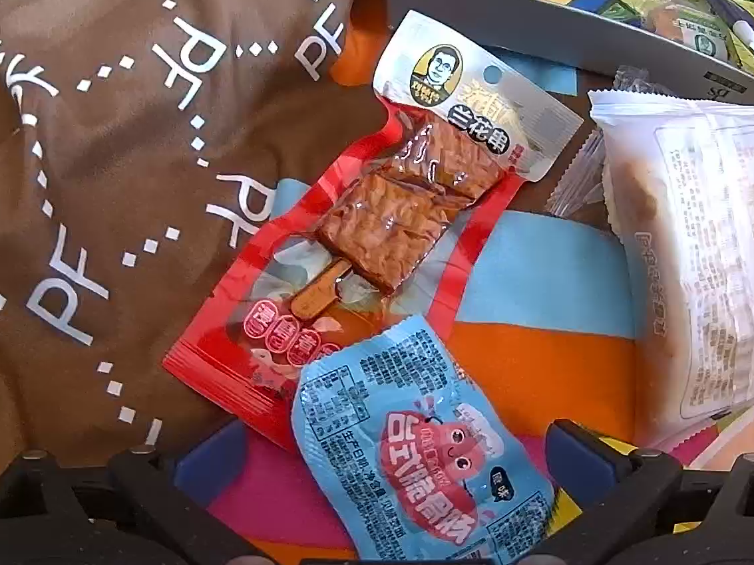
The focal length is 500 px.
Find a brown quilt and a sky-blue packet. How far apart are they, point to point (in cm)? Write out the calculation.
Brown quilt: at (57, 112), depth ≈ 12.4 cm
Sky-blue packet: at (419, 453), depth ≈ 14.2 cm
Offset across the image ≈ 15.6 cm
Depth offset = 14.2 - 12.4 = 1.8 cm
Straight-line distance = √(offset across the image² + depth offset²) = √(15.6² + 1.8²) = 15.7 cm
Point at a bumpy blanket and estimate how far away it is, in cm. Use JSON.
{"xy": [524, 360], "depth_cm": 17.4}
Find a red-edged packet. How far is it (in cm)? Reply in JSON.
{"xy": [339, 247], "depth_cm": 16.3}
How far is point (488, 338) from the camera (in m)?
0.175
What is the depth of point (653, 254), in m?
0.157
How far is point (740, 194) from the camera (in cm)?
15.2
